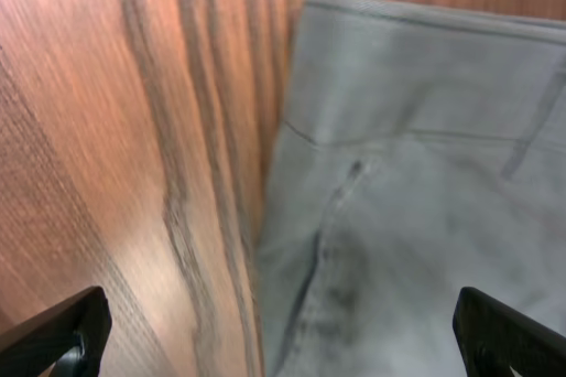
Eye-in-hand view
<question>I need the approach-axis distance from the fingertips to the grey cloth @ (452,184). Use metres. Reply in plain English.</question>
<answer>Along the tool axis, the grey cloth @ (452,184) sits beyond the tool tip by 0.058 metres.</answer>
<question>Where does the grey cloth @ (452,184) sit, left or right, with respect to the gripper? Reply in plain English.</question>
<answer>With respect to the fingers, the grey cloth @ (452,184) is located on the right.</answer>
